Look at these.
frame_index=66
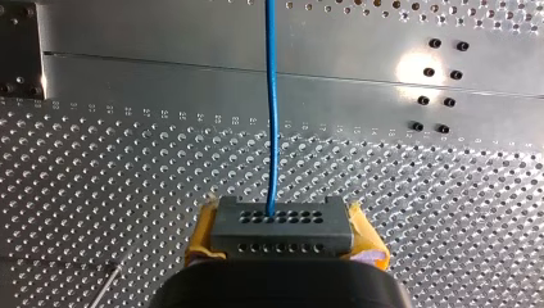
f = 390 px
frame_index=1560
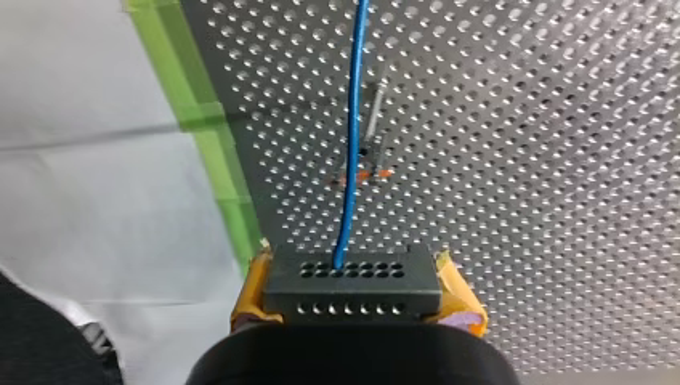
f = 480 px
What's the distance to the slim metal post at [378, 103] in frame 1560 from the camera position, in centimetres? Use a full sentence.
The slim metal post at [378, 103] in frame 1560 sits 42.5 centimetres from the camera.
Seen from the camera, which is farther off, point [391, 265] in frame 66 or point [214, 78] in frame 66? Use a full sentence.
Of point [391, 265] in frame 66 and point [214, 78] in frame 66, the camera is farther from point [391, 265] in frame 66.
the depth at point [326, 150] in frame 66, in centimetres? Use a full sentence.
Looking through the camera, point [326, 150] in frame 66 is about 44.9 centimetres away.
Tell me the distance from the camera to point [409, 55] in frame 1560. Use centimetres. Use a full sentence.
Measured from the camera, point [409, 55] in frame 1560 is 41.7 centimetres away.
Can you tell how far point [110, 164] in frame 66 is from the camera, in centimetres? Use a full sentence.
Along the camera's viewing axis, point [110, 164] in frame 66 is 45.5 centimetres out.
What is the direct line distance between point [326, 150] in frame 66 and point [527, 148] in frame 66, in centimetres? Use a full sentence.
Going straight from point [326, 150] in frame 66 to point [527, 148] in frame 66 covers 23.3 centimetres.
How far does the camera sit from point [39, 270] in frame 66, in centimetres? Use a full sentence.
Along the camera's viewing axis, point [39, 270] in frame 66 is 49.5 centimetres out.
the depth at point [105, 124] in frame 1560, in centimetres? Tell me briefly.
Point [105, 124] in frame 1560 sits 50.3 centimetres from the camera.
